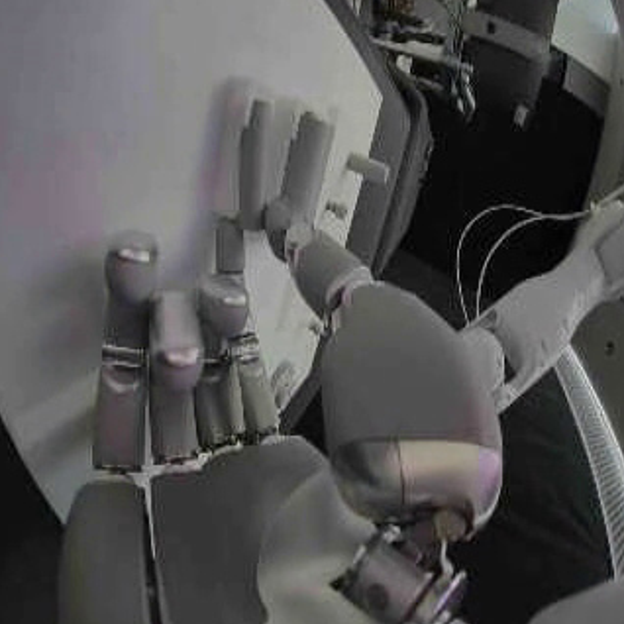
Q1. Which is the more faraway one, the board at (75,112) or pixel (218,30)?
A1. pixel (218,30)

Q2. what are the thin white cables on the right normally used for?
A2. Carrying power or signals

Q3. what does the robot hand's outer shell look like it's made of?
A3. It looks like mostly grey plastic with some shiny metal parts.

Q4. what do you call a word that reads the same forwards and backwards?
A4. A palindrome

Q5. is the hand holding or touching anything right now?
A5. Its fingers are up against a pale flat panel, and it may be touching the pegs on it.

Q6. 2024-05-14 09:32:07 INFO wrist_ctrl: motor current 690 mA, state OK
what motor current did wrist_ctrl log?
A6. 690 mA

